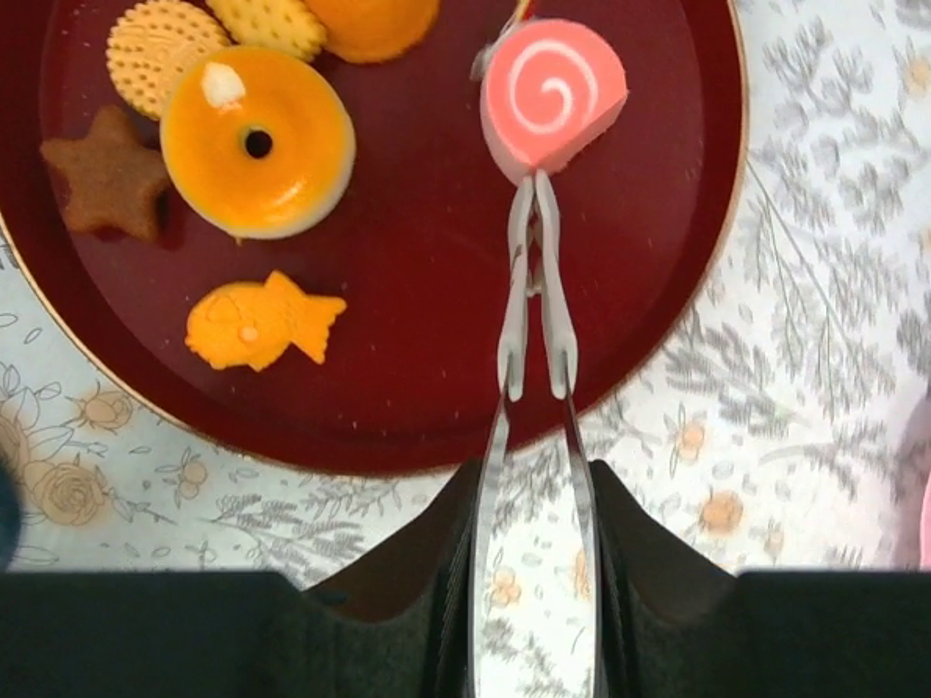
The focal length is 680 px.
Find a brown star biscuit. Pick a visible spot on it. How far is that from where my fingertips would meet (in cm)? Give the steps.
Where the fingertips would meet: at (540, 467), depth ≈ 14.9 cm
Brown star biscuit: at (116, 176), depth ≈ 25.9 cm
Ahead = object depth - fingertip depth = 25.9 - 14.9 = 11.0 cm
Right of the fingertips ≈ -16.7 cm
Down from the fingertips ≈ -9.9 cm
Total distance = √(ahead² + right² + down²) = √(11.0² + (-16.7)² + (-9.9)²) = 22.3 cm
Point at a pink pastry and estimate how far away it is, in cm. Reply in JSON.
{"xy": [578, 85], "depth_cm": 26.0}
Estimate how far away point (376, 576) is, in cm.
8.2
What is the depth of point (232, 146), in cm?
25.1
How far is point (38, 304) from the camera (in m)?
0.280
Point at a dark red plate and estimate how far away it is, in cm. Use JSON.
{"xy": [379, 413], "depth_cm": 29.2}
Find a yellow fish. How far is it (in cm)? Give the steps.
Position in the image: (251, 320)
Opposite edges: (188, 320), (335, 320)
Apparent size = 335 - 188 = 147 px
True size ≈ 5.7 cm
Depth = focal length × true size / apparent size = 680 × 5.7 / 147 = 26.4 cm
